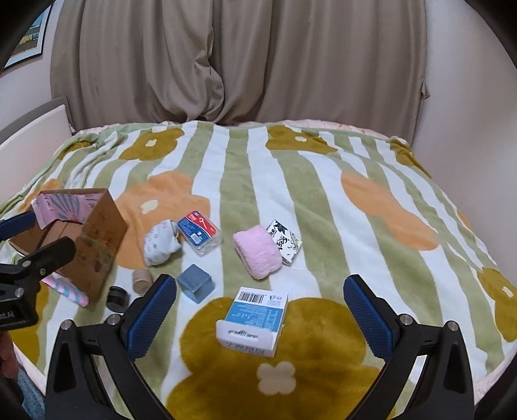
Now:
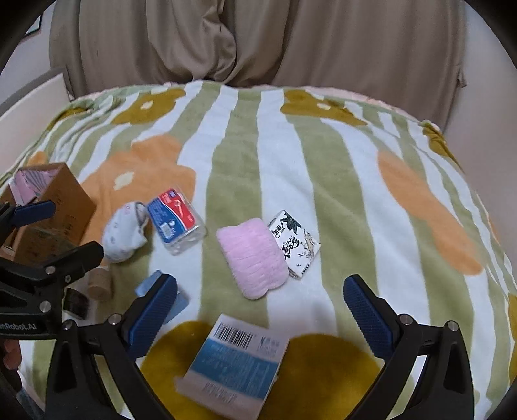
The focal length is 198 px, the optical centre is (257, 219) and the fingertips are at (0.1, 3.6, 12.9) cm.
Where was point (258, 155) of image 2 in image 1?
[253, 184]
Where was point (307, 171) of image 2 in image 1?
[289, 194]
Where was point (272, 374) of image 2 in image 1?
[280, 315]
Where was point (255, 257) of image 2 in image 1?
[260, 247]
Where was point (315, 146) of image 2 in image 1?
[294, 175]
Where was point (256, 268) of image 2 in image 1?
[261, 254]
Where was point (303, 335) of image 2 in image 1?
[298, 299]
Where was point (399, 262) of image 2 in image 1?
[361, 247]
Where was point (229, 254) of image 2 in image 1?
[244, 247]
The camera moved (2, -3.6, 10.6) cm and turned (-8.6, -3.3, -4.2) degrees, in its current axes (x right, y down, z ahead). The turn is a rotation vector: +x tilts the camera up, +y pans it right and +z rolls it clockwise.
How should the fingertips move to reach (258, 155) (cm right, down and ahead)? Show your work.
Match in image 1: (253, 184)
Lens distortion: small
With the camera's turn undone = (253, 184) rotated by (8.6, 3.3, 4.2) degrees = (268, 152)
Disparity in x = 268 - 258 = 10 px
Pixels from centre = 268 - 257 = 11 px
Depth = (focal length × move right - pixels from centre × move ahead) / disparity = (198 × 2 - 11 × 10.6) / 10 = (396 - 116.6) / 10 = 279.4 / 10 = 27.9 cm
Right of the camera ≈ 0.2 cm
Down from the camera ≈ -9.5 cm
Offset = (right, down, depth) - fingertips = (0.2, -9.5, 27.9) - (0.1, 3.6, 12.9) = (0.1, -13.1, 15.0) cm
Would closing now pinch that exact spot? no
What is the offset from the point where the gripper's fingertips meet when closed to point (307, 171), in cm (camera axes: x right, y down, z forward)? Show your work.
Match in image 1: (289, 194)
Lens distortion: small
With the camera's turn undone = (289, 194) rotated by (8.6, 3.3, 4.2) degrees = (305, 166)
Disparity in y = 166 - 171 = -5 px, too small to triangulate
Estimated depth ≈ 25.8 cm
Right of the camera ≈ 6.8 cm
Down from the camera ≈ -6.6 cm
Offset = (right, down, depth) - fingertips = (6.8, -6.6, 25.8) - (0.1, 3.6, 12.9) = (6.7, -10.2, 12.9) cm
Would closing now pinch that exact spot? no
